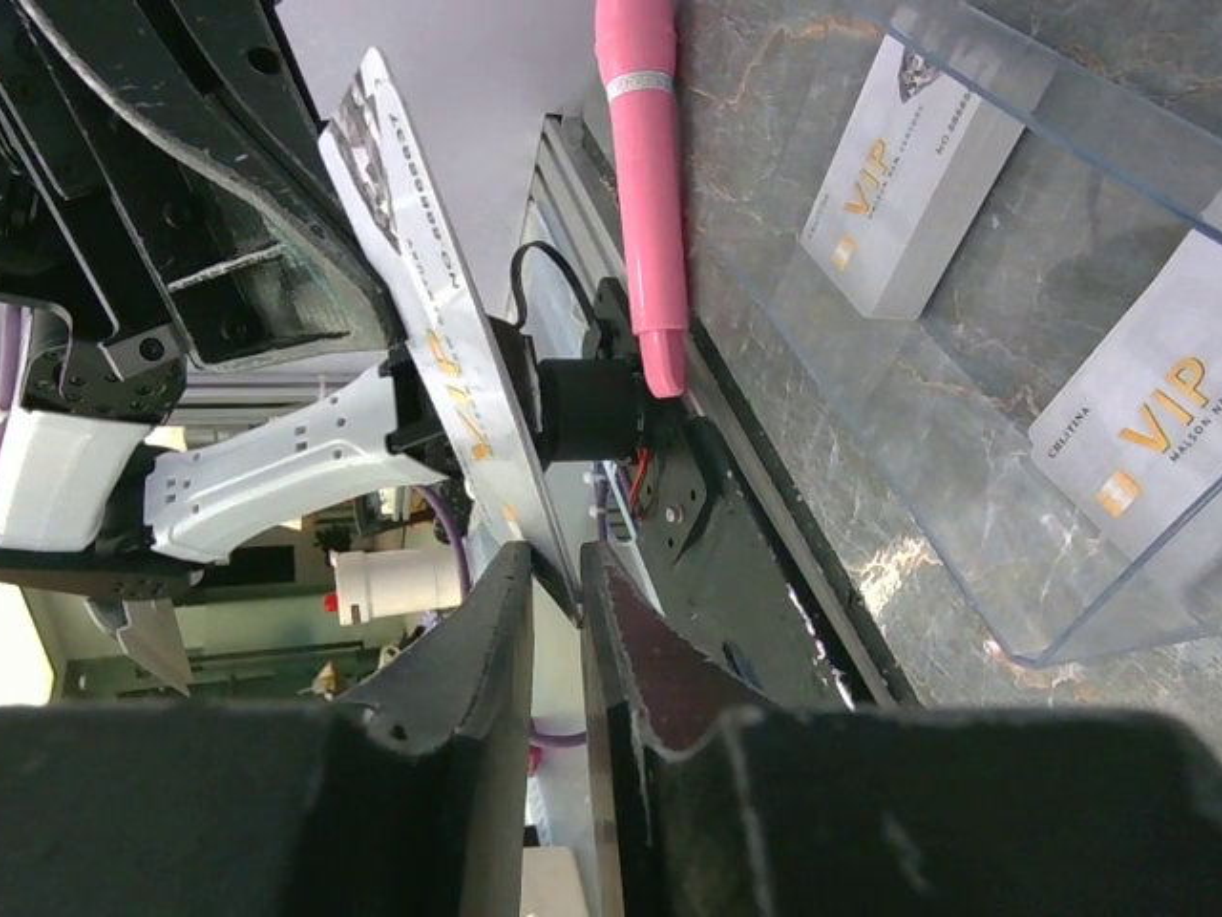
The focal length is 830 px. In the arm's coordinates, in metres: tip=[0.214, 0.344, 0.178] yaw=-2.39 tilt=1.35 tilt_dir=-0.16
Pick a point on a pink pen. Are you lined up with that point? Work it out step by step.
Pink pen: pixel (650, 230)
Where the gripper would land if it went straight down: (1186, 527)
Gap right in the image ≈ -0.272 m
Gap up in the image ≈ 0.144 m
Image right, in the arm's axes = (cos(yaw), sin(yaw)) = (cos(-2.39), sin(-2.39)) = (-0.731, -0.683)
Image up, in the arm's axes = (-sin(yaw), cos(yaw)) = (0.683, -0.731)
Move = gap right * image right + gap up * image up = -0.272 * (-0.731, -0.683) + 0.144 * (0.683, -0.731) = (0.297, 0.081) m
Goal = tip + move = (0.214, 0.344) + (0.297, 0.081) = (0.511, 0.425) m
Length of the move = sqrt(0.297^2 + 0.081^2) = 0.308 m
Lined up (within 0.02 m)? 0.308 >= 0.02, so no
